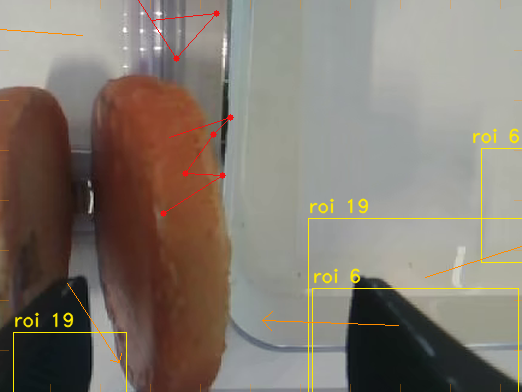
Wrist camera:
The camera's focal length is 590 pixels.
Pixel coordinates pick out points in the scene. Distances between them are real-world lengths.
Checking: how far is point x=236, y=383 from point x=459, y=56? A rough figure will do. Approximately 16 cm.
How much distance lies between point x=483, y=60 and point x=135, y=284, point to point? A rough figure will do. Approximately 15 cm.
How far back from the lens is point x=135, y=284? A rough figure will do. Approximately 15 cm.
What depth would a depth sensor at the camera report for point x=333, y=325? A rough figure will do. Approximately 24 cm.
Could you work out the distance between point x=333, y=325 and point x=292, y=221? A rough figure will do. Approximately 4 cm.
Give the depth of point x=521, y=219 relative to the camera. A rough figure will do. Approximately 25 cm.
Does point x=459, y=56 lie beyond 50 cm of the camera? No.
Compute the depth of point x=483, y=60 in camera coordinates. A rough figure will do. Approximately 22 cm.
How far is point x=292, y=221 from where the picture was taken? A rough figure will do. Approximately 24 cm.
